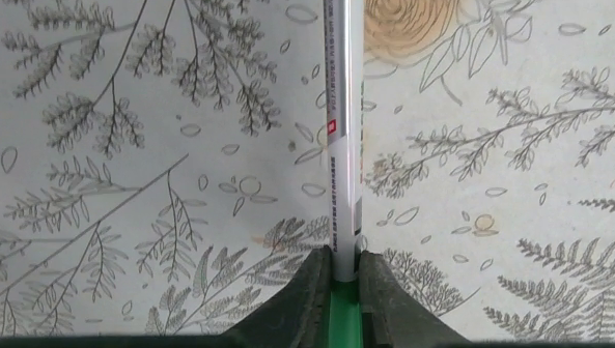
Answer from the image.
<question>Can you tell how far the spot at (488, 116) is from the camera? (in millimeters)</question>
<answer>156</answer>
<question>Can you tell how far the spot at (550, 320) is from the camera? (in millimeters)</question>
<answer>193</answer>
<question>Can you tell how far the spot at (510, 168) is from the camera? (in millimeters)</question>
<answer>164</answer>
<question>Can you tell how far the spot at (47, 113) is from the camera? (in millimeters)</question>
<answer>168</answer>
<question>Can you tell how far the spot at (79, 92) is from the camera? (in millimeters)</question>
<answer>164</answer>
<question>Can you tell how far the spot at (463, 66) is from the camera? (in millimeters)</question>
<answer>150</answer>
